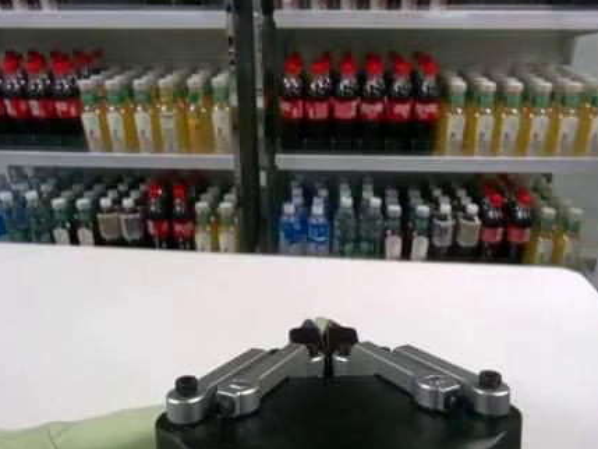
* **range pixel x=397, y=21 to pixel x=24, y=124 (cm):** 104.5
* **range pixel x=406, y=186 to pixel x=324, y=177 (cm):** 26.6
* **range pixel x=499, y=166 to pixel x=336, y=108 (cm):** 45.6
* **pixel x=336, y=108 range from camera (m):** 1.222
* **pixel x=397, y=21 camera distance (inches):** 44.7
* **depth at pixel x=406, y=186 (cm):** 147.9
